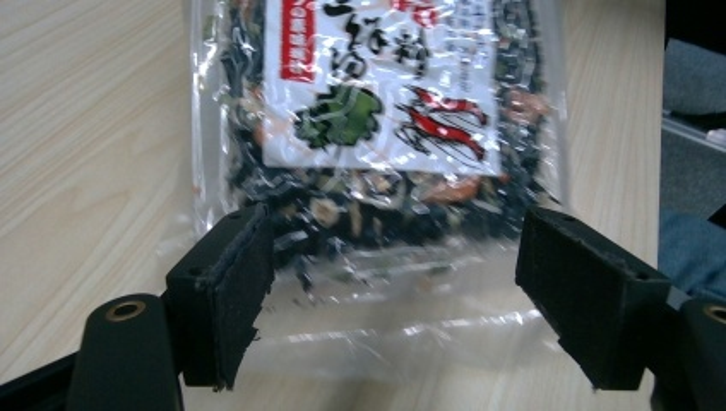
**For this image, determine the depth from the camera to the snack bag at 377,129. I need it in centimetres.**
15.3 centimetres

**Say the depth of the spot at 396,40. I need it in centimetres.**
15.8 centimetres

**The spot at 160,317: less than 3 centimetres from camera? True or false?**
false

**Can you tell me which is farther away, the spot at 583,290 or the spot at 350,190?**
the spot at 350,190

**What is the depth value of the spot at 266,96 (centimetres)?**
14.7 centimetres

